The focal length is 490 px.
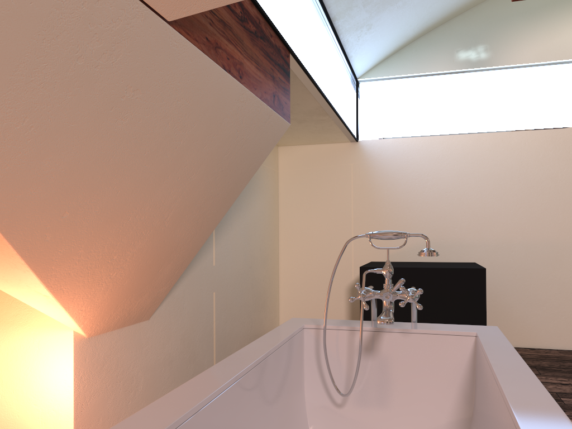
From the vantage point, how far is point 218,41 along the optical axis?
5.33 feet

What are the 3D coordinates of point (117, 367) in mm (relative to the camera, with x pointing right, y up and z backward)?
(-817, -645, -2401)

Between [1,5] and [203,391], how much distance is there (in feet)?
2.84

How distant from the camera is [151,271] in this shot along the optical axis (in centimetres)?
226

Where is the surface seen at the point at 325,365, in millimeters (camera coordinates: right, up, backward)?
(149, -496, -1876)

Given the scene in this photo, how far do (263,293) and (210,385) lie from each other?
133 inches

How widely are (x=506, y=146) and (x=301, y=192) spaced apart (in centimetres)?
192

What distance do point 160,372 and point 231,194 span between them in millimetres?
1130

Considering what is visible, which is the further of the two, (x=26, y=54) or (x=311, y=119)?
(x=311, y=119)

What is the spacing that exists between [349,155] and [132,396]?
3.12 metres

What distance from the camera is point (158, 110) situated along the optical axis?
151cm

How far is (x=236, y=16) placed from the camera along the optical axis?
179cm

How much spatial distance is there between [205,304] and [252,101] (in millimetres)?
1746

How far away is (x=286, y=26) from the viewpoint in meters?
2.58

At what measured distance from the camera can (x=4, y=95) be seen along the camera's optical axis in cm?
104

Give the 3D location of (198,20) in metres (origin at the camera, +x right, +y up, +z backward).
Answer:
(-0.26, 0.64, -1.49)

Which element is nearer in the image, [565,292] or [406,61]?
[565,292]

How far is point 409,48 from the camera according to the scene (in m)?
4.71

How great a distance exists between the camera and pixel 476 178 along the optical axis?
4.48m

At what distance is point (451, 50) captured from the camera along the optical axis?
4602 mm

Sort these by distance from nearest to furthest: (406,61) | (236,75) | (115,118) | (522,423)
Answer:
1. (522,423)
2. (115,118)
3. (236,75)
4. (406,61)

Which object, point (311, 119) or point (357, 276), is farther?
point (357, 276)

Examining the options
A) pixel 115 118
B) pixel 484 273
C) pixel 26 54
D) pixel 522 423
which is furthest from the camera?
pixel 484 273
